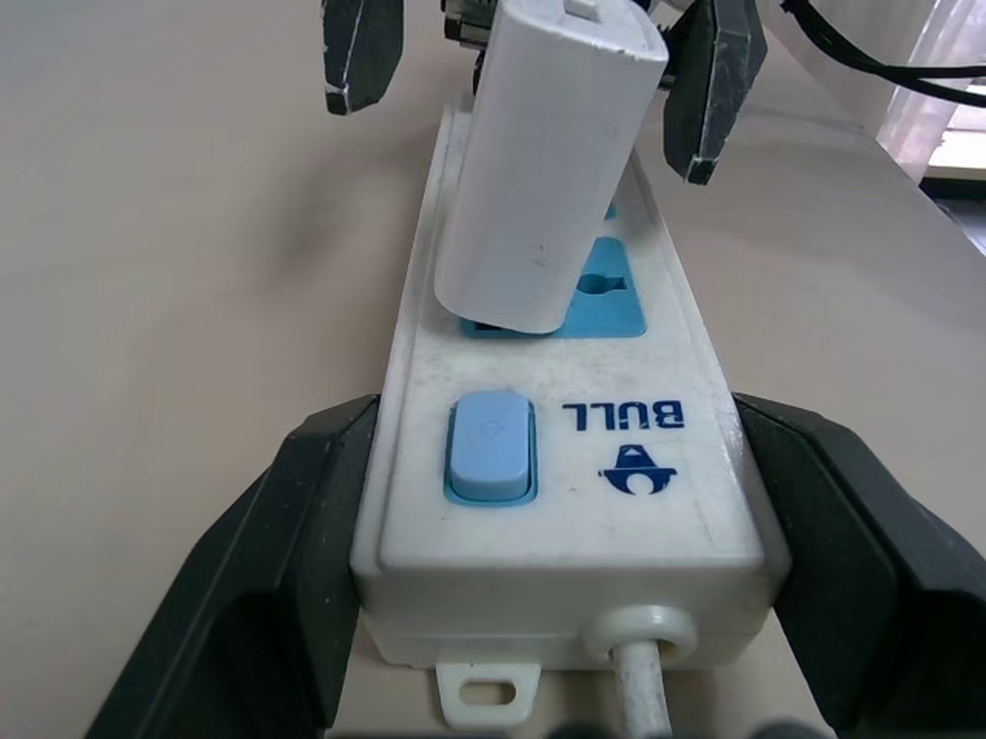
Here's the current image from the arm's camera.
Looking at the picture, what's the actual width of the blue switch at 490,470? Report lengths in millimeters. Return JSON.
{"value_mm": 12}
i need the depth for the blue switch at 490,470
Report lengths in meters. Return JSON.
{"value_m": 0.084}
